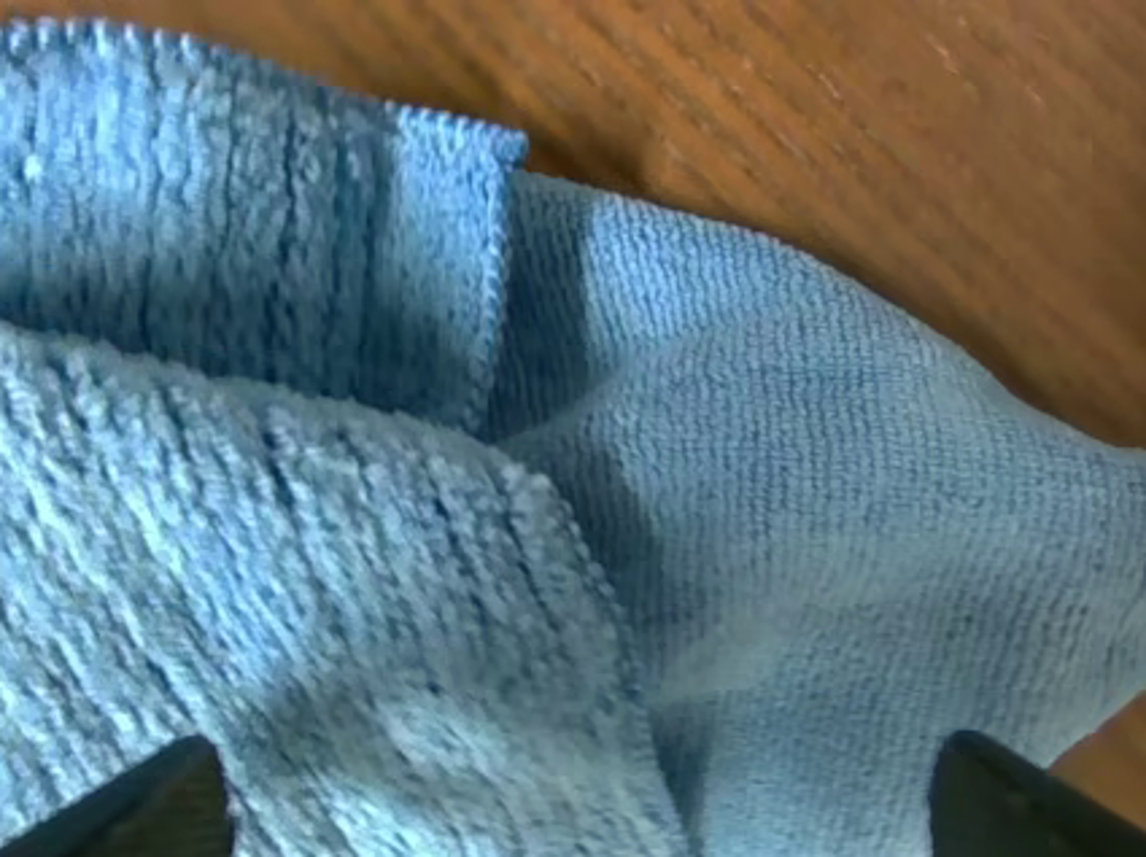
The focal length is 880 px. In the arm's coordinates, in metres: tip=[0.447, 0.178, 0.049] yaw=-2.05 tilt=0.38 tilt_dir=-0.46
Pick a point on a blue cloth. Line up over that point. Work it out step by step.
Blue cloth: at (300, 440)
Going straight down, the gripper lands at: (567, 735)
Gap right in the picture: about -0.031 m
Gap up in the picture: about 0.039 m
Picture right, in the arm's axes = (cos(yaw), sin(yaw)) = (cos(-2.05), sin(-2.05)) = (-0.461, -0.887)
Picture up, in the arm's axes = (-sin(yaw), cos(yaw)) = (0.887, -0.461)
Move = gap right * picture right + gap up * picture up = -0.031 * (-0.461, -0.887) + 0.039 * (0.887, -0.461) = (0.049, 0.010) m
Goal = tip + move = (0.447, 0.178) + (0.049, 0.010) = (0.496, 0.188) m
Distance to move = sqrt(0.049^2 + 0.010^2) = 0.050 m
Lined up before moving (within 0.02 m)? 0.050 >= 0.02, so no
